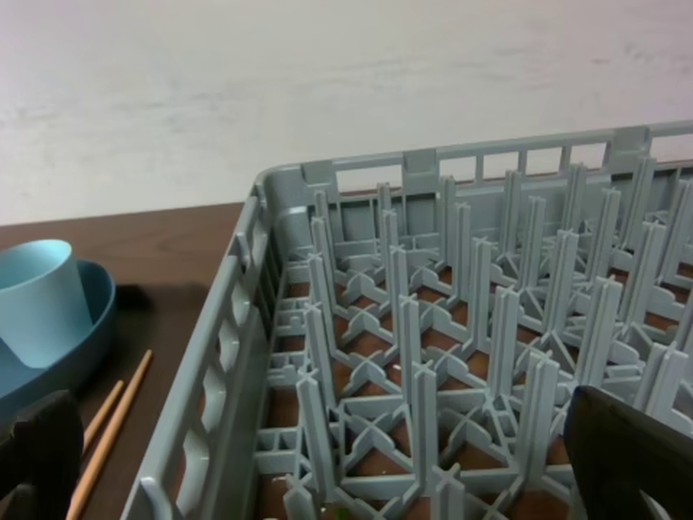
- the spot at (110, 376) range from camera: 14 in
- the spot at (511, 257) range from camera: 16 in
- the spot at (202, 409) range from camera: 9 in
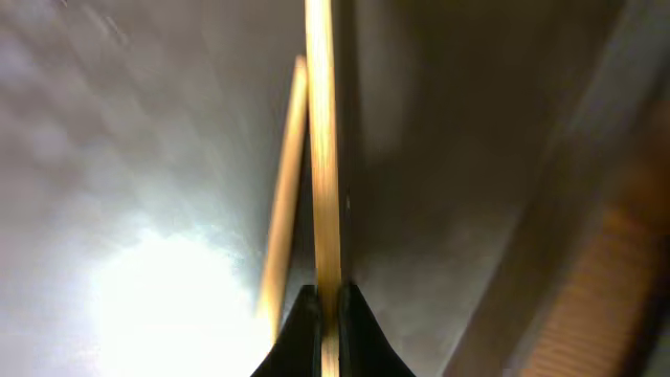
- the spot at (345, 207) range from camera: 5 in
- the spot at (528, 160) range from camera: 5 in
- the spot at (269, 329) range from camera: 5 in
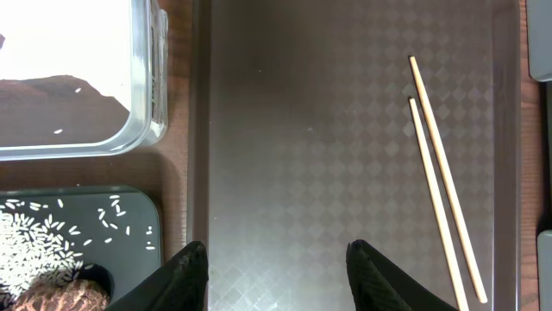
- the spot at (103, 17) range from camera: 8 in
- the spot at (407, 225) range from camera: 10 in
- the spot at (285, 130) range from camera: 9 in
